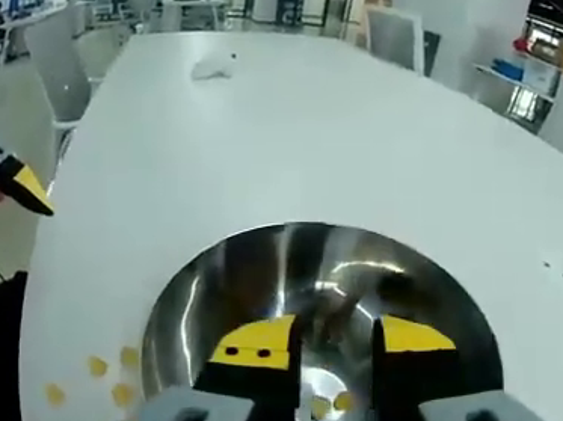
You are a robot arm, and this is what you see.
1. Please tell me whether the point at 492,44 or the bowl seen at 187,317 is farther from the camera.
the point at 492,44
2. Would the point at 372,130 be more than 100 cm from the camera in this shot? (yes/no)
no
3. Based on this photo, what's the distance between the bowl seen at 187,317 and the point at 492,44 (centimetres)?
around 328.9 cm
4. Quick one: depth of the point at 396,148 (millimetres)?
around 540 mm
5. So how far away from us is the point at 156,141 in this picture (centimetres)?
around 48.0 cm
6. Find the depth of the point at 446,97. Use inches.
around 35.9 in
